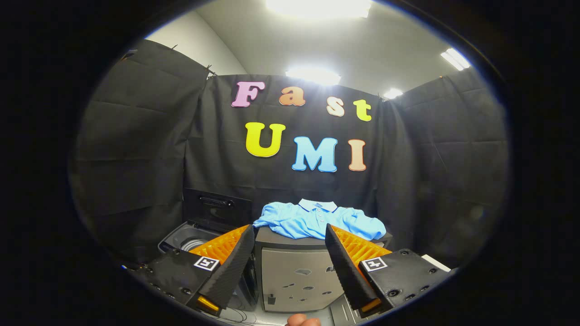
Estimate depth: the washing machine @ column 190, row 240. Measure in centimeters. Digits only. 47.3
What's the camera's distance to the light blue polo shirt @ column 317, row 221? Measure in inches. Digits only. 15.5
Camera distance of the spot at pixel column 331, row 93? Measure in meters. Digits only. 1.199
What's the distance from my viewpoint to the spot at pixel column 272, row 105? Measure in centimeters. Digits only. 115.1
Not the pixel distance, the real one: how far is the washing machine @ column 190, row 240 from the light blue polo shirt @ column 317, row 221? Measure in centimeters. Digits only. 61.8
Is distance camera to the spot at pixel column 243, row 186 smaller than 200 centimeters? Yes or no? yes
